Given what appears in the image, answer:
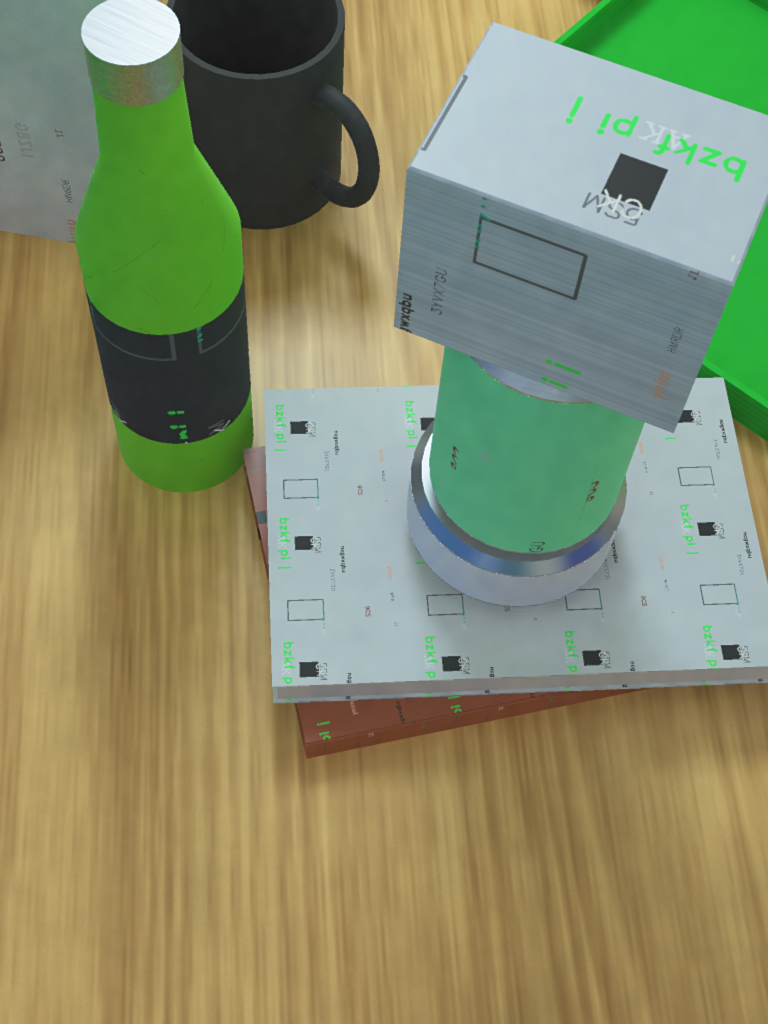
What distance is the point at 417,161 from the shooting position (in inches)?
15.66

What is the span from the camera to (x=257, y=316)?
2.231 ft

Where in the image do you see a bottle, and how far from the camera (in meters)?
(161, 261), 0.503 meters

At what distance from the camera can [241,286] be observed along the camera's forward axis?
1.789 feet

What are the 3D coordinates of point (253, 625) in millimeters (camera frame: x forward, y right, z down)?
(602, -54, 47)

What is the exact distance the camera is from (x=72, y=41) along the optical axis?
0.582m

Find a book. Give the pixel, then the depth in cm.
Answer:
(450,642), 56.7 cm

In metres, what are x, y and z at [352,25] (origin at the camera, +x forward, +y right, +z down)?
(0.778, -0.017, -0.261)

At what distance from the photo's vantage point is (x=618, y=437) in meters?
0.484

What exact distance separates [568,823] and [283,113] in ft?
1.078

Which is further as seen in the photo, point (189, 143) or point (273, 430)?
point (273, 430)

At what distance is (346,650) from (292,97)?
247 mm

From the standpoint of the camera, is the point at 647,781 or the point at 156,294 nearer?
the point at 156,294

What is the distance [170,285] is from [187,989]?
255 millimetres

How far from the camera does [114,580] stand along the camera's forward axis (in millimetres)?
609

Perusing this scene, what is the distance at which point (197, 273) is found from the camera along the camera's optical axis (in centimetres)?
51.1

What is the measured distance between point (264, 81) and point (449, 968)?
37.2 centimetres

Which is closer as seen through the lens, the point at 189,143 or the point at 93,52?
the point at 93,52

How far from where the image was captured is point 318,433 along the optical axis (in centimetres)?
61.2
